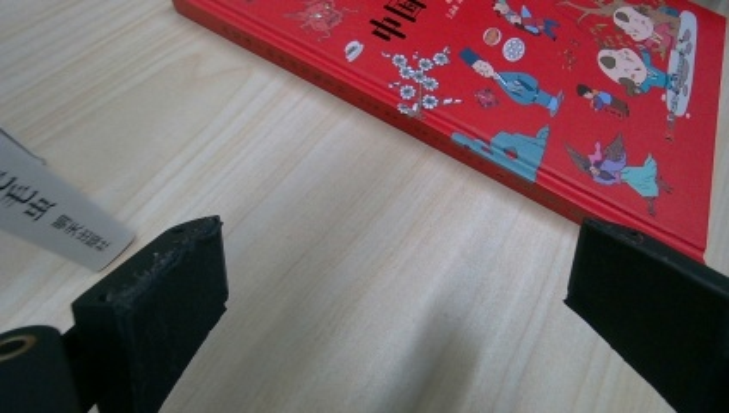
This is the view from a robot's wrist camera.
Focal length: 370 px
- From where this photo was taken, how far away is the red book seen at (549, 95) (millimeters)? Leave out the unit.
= 166
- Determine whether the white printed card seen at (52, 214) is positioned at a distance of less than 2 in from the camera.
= no
